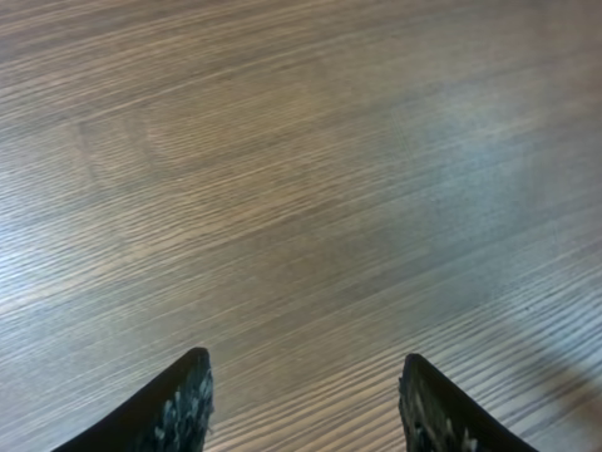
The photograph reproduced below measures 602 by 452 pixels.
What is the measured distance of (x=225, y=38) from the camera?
0.916 feet

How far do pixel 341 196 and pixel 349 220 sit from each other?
19mm

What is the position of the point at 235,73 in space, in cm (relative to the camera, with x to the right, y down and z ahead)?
(-4.5, -10.5, 28.2)

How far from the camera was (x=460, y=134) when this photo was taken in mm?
329

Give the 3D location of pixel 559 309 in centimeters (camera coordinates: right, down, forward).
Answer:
(23.7, 7.7, 36.4)

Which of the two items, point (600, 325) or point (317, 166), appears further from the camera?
point (600, 325)

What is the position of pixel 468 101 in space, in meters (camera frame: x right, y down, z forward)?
(0.137, -0.102, 0.329)

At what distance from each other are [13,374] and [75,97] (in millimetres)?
178

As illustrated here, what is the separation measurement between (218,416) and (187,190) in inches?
6.35

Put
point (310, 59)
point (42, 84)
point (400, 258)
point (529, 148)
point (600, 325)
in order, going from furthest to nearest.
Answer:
point (600, 325)
point (529, 148)
point (400, 258)
point (310, 59)
point (42, 84)

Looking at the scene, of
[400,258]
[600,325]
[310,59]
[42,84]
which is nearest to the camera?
[42,84]

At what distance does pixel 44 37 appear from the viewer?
0.829 feet

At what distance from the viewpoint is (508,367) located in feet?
1.156

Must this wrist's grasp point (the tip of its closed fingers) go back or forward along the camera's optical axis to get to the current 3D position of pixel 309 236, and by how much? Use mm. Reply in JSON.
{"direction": "forward", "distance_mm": 205}

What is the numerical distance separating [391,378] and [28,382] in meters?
0.255

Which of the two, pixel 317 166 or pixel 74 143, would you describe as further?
pixel 317 166

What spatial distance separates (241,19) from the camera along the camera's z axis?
281 mm

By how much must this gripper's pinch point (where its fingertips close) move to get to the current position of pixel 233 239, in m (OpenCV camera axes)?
(-0.049, -0.025, 0.192)

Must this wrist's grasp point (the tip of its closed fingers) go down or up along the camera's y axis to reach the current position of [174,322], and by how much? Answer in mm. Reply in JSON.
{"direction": "down", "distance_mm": 32}

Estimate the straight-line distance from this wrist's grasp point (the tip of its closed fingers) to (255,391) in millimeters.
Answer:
221

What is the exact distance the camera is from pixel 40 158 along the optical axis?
25.5cm

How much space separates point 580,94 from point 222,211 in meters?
0.333

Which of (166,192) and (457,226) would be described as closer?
(166,192)

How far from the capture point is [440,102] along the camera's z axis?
12.71 inches

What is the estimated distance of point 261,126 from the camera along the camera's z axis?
11.34 inches

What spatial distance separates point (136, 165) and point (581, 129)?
1.237 ft

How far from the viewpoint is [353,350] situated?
1.030 ft
